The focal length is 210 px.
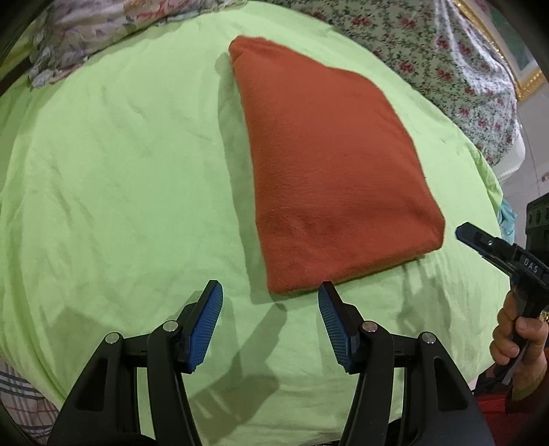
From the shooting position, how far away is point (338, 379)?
153mm

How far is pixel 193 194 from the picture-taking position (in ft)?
0.526

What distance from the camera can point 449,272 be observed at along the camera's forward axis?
259 millimetres

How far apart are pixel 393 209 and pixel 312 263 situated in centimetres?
11.8

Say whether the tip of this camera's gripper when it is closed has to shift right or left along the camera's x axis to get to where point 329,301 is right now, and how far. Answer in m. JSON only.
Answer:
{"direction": "right", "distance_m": 0.029}

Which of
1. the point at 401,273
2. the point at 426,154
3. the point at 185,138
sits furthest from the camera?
the point at 426,154

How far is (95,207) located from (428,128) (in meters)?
0.673

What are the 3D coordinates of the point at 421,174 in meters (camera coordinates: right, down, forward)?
(0.206, -0.077, 0.229)

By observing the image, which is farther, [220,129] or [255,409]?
[220,129]

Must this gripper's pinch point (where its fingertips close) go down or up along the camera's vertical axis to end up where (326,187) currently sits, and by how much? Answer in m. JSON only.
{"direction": "up", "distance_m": 0.068}

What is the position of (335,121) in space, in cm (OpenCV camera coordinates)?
(6.7, -11.4, 19.2)

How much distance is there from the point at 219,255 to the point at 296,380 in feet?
0.398

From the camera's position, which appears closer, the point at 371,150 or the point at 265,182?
the point at 265,182

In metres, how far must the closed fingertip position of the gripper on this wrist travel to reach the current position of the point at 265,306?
0.033

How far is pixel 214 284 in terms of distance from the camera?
11.2cm

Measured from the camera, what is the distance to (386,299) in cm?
20.1

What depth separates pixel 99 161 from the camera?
135 millimetres

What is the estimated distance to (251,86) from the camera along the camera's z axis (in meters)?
0.171

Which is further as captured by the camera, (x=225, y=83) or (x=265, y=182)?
(x=225, y=83)

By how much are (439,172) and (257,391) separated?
47.9 cm

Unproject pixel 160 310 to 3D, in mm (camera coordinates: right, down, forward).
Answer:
(-78, 56, 126)

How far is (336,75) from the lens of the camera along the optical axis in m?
0.246

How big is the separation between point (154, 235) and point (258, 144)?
4.19 inches

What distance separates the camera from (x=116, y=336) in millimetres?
61

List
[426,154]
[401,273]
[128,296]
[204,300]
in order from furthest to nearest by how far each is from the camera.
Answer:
[426,154], [401,273], [128,296], [204,300]

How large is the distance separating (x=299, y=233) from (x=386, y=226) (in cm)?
10.3

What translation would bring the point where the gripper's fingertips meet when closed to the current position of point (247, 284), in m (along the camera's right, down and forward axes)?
(-0.018, 0.006, 0.024)
